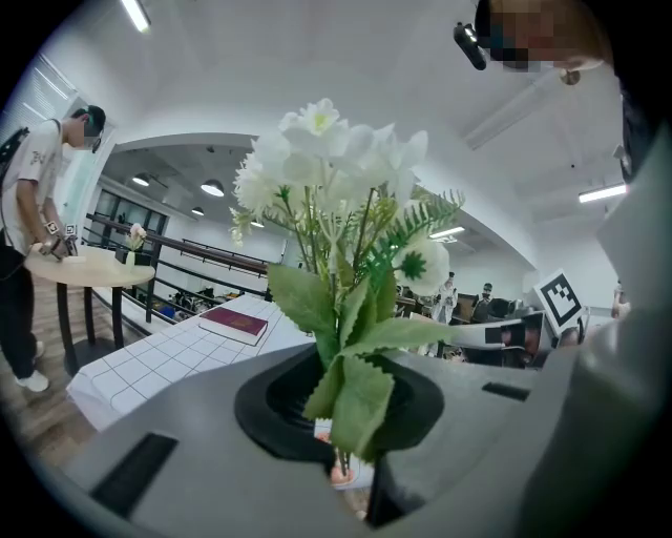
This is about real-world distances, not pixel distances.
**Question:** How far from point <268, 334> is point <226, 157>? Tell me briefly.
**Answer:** From point <226, 157> to point <268, 334> it is 410.4 cm.

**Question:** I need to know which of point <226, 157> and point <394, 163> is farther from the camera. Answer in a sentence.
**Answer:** Out of point <226, 157> and point <394, 163>, the one further from the camera is point <226, 157>.

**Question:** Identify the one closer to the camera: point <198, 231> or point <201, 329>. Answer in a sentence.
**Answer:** Measured from the camera, the closer of point <198, 231> and point <201, 329> is point <201, 329>.

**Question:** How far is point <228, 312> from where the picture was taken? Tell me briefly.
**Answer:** The range from the camera to point <228, 312> is 56.3 cm.

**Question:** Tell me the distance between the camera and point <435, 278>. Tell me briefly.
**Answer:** The camera's distance to point <435, 278> comes out to 10.7 cm.

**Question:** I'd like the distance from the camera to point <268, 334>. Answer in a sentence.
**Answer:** Relative to the camera, point <268, 334> sits at a depth of 58.5 cm.

